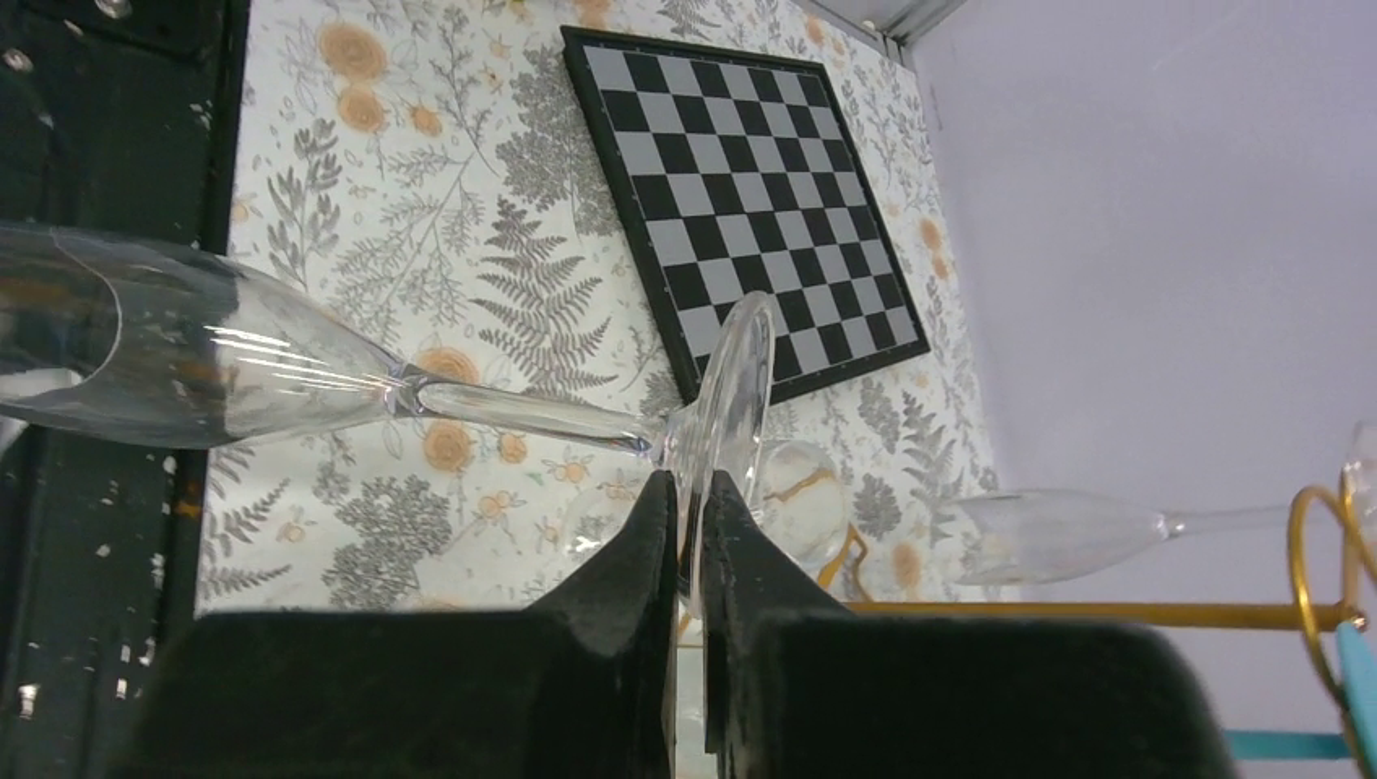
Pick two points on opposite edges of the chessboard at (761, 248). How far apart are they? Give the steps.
True span ≈ 31.2 cm
Edges: (691, 45), (811, 390)
Apparent span = √((811 − 691)² + (390 − 45)²) = 365 px
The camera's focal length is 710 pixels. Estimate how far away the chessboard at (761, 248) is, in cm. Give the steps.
Depth = focal length × true span / apparent span = 710 × 31.2 / 365 = 60.7 cm
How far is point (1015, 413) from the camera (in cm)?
76.5
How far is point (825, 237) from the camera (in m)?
0.644
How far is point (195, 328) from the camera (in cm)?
15.9
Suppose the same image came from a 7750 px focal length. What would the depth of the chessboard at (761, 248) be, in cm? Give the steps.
Depth = focal length × true span / apparent span = 7750 × 31.2 / 365 = 662.5 cm
